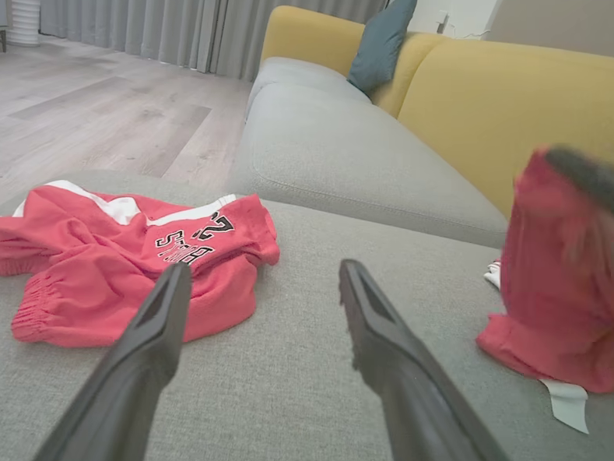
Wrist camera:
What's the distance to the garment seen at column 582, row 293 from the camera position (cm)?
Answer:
26.9 centimeters
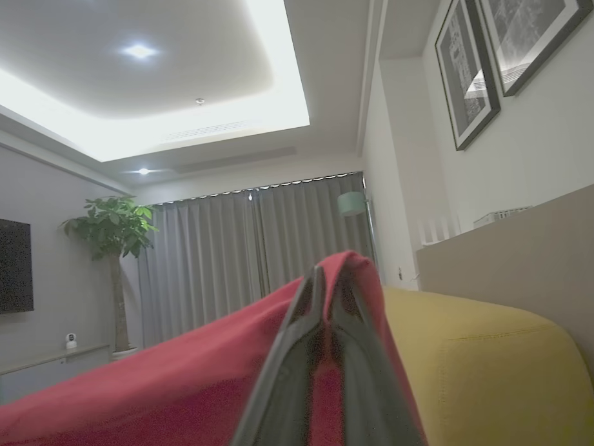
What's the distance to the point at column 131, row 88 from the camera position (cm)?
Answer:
289.8 centimeters
